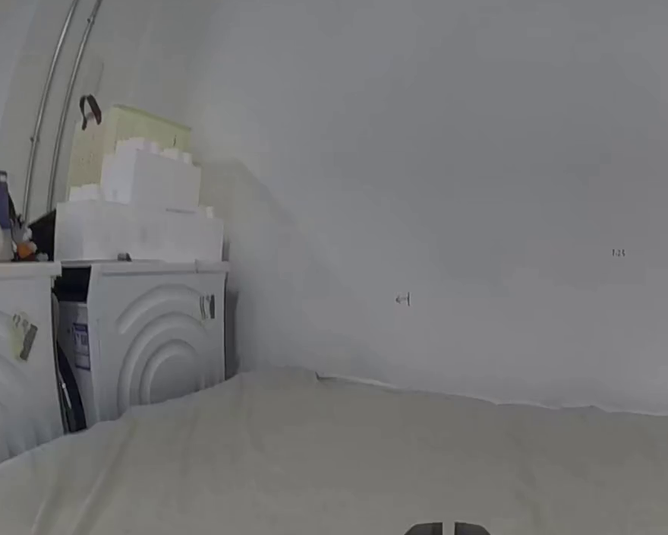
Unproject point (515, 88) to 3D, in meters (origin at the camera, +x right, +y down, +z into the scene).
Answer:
(0.528, -0.588, 1.218)

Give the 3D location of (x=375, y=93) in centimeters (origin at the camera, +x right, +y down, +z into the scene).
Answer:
(11.2, -59.5, 141.1)

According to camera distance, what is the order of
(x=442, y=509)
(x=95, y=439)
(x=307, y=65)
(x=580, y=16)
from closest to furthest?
(x=442, y=509)
(x=95, y=439)
(x=580, y=16)
(x=307, y=65)

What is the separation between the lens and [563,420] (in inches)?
34.13

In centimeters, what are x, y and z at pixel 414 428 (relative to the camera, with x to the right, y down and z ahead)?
(15.9, 33.2, 83.8)

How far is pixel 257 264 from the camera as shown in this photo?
1.560 m

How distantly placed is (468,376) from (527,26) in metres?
1.175

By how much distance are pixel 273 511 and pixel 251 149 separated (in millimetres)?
1344

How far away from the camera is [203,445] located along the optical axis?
735 mm

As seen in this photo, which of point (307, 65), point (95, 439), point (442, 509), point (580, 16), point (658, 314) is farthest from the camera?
point (307, 65)

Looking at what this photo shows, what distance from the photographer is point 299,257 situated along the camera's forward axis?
4.885 ft

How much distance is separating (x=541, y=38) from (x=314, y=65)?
2.593ft

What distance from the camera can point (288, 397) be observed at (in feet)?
3.422

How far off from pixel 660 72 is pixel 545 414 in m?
1.144

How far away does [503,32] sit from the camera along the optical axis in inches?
48.88

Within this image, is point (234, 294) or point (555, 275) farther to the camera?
point (234, 294)

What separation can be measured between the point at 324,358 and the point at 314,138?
2.469ft

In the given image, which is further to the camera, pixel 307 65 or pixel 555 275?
pixel 307 65

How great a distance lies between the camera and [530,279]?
116.6 cm

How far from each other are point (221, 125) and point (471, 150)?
0.986m

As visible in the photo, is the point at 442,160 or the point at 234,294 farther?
the point at 234,294

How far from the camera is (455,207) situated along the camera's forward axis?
4.184 ft

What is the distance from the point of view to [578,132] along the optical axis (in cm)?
112.9
